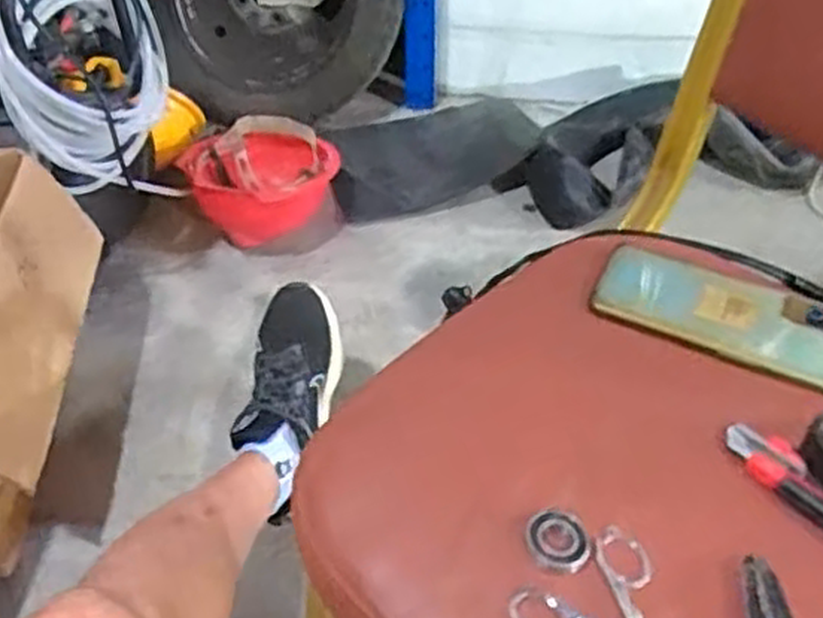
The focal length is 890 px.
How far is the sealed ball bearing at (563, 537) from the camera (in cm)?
49.1
